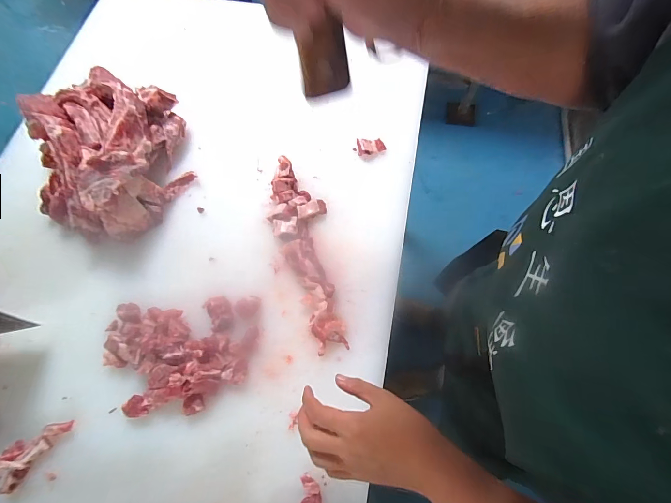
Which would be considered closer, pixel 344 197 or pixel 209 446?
pixel 209 446

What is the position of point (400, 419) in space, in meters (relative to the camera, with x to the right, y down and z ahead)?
(0.068, 0.176, 0.353)

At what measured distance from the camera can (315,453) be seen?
1.167 ft

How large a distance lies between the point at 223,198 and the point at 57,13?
199.7 centimetres

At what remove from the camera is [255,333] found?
0.510 m

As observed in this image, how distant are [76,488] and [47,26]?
2.226 m

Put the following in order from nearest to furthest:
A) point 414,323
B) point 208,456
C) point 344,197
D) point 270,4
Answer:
point 270,4, point 208,456, point 344,197, point 414,323

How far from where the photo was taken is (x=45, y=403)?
0.479 m

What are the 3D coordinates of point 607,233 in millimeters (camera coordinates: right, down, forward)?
(149, -10, 185)

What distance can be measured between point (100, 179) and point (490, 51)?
52.9 centimetres

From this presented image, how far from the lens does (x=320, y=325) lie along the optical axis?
1.634 feet

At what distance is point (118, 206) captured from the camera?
521mm

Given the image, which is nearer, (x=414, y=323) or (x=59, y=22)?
(x=414, y=323)

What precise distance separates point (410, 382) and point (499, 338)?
1.017m

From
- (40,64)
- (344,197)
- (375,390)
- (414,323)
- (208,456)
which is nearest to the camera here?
(375,390)

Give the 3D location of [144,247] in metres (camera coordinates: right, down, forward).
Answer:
(-0.317, -0.007, 0.556)

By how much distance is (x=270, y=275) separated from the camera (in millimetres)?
542

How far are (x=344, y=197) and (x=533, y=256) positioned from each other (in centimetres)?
39.5

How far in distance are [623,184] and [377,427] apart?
29.5 centimetres

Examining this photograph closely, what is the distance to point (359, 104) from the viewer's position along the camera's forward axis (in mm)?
610

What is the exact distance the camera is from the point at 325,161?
2.016ft

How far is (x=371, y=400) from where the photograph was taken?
1.222 ft

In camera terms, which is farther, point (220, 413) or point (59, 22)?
point (59, 22)
